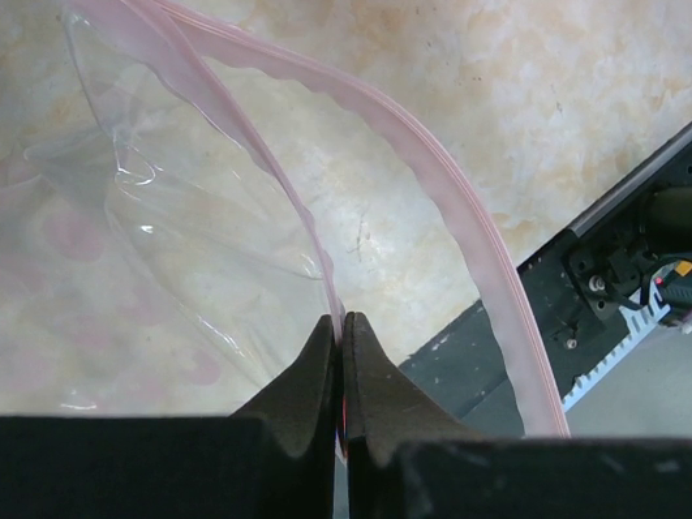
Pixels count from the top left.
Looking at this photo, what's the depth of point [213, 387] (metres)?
0.363 m

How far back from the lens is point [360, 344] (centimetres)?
11.9 cm

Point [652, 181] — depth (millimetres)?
472 mm

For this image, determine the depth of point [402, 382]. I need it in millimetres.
100 mm

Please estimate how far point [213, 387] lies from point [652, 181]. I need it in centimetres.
39.0 cm

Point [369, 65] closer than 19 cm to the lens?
no

